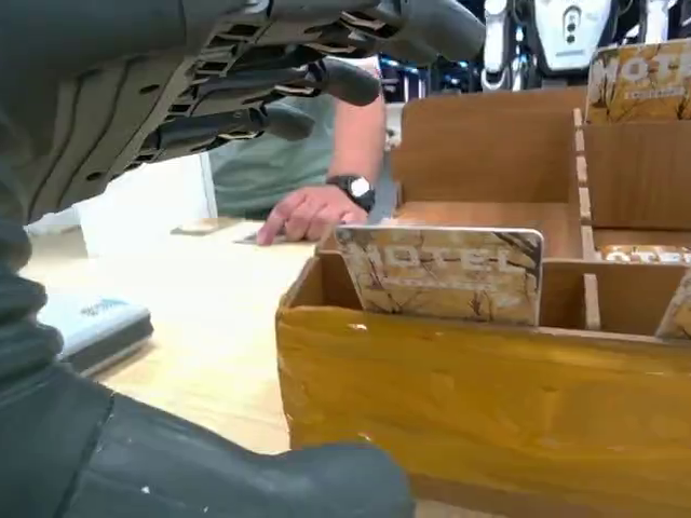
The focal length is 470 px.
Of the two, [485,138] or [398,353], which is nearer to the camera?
[398,353]

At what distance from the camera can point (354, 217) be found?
0.568 metres

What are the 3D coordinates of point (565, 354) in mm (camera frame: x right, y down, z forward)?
(60, 26, 125)

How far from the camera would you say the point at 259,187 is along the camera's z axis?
0.934m

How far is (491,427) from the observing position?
0.139 m

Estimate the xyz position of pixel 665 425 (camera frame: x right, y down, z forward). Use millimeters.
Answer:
(86, 45, 121)

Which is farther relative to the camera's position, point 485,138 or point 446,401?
point 485,138

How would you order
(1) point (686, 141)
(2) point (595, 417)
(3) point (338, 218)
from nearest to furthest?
(2) point (595, 417)
(1) point (686, 141)
(3) point (338, 218)

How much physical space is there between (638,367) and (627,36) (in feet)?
7.713

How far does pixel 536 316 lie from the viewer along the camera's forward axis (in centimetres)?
12.9

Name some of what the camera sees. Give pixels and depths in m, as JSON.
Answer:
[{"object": "box", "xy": [556, 410], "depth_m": 0.131}]

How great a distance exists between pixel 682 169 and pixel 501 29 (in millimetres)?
2218

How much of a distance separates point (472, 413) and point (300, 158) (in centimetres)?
84.5

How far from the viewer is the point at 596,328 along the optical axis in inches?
5.08

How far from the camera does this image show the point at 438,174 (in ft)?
0.897

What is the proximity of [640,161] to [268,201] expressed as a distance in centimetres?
78.7

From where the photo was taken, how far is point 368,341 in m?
0.147

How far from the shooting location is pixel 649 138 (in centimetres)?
20.7
